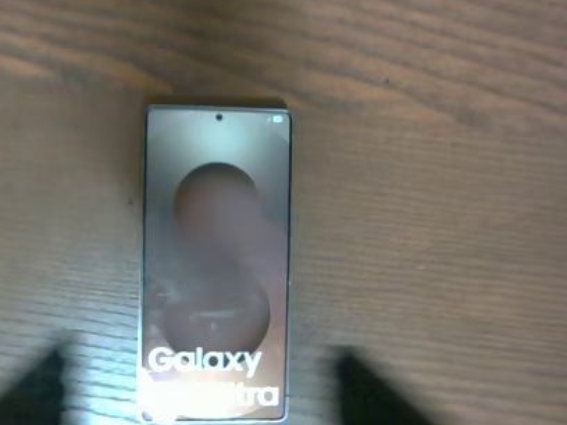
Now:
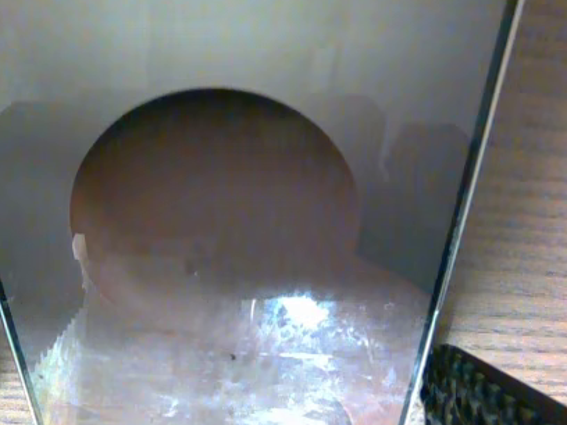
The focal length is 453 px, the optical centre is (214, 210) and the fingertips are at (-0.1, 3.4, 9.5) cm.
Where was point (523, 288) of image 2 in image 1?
[310, 230]
